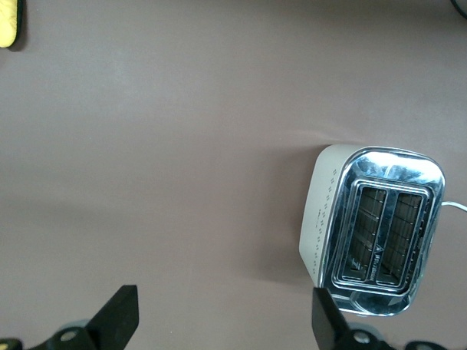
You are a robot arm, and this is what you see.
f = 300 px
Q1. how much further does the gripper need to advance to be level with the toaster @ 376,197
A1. It's 26.3 centimetres.

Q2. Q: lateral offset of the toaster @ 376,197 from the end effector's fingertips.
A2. Best guess: 19.9 centimetres right.

